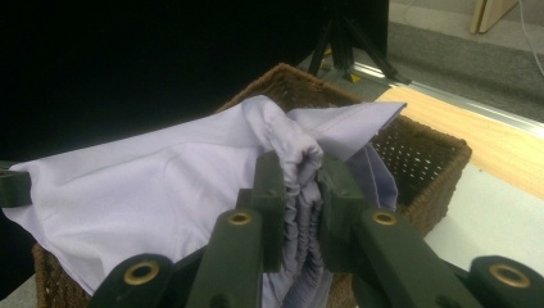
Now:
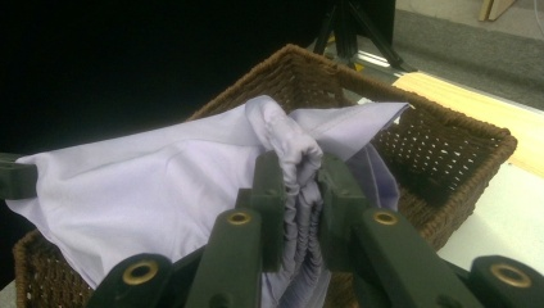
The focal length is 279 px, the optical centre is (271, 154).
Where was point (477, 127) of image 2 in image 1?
[440, 138]
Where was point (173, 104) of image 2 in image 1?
[175, 115]
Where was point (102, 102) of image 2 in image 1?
[107, 113]
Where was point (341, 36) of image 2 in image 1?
[338, 48]
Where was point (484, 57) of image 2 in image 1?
[475, 67]
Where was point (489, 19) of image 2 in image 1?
[480, 32]
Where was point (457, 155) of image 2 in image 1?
[428, 163]
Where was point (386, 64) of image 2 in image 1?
[382, 75]
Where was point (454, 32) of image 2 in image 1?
[447, 44]
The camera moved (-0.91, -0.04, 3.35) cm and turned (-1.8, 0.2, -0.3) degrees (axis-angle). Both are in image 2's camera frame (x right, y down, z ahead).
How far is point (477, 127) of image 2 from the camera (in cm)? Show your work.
Match in image 1: (440, 138)
Lens distortion: small
Corrected for the turn = (440, 138) rotated by (1.8, -0.2, 0.3) degrees = (439, 130)
Parallax in x = 439 - 477 = -38 px
Pixels from centre = 439 - 271 = 168 px
Depth = (focal length * move right - pixels from centre * move ahead) / parallax = (279 * (-0.91) - 168 * 3.35) / (-38) = (-253.89 - 562.8) / (-38) = -816.69 / (-38) = 21.5 cm
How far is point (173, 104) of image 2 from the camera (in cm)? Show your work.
Match in image 1: (175, 115)
Lens distortion: small
Corrected for the turn = (175, 115) rotated by (1.8, -0.2, 0.3) degrees = (174, 105)
Parallax in x = 174 - 173 = 1 px, too small to triangulate
Depth ≈ 98.2 cm
